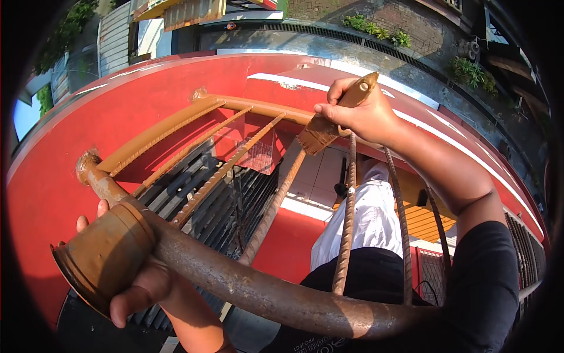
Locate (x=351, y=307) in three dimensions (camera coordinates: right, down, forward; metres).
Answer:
(0.063, 0.118, 0.128)

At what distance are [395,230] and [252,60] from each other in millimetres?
952

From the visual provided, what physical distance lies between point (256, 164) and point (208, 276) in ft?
2.050

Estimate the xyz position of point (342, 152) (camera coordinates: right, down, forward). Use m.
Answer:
(0.669, -0.305, 1.934)

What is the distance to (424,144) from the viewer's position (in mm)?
186

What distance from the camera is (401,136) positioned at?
19.5 centimetres

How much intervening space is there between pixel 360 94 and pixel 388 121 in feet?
0.166

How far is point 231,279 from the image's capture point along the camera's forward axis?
139 mm

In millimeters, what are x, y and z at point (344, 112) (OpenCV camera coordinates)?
(76, -84, 206)

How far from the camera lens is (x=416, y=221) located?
1.143 m

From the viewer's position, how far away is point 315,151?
31.8 cm

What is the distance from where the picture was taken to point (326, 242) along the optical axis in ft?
1.902

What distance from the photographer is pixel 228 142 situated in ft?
2.384

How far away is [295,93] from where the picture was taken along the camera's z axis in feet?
1.680

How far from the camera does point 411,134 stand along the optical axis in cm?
19.1
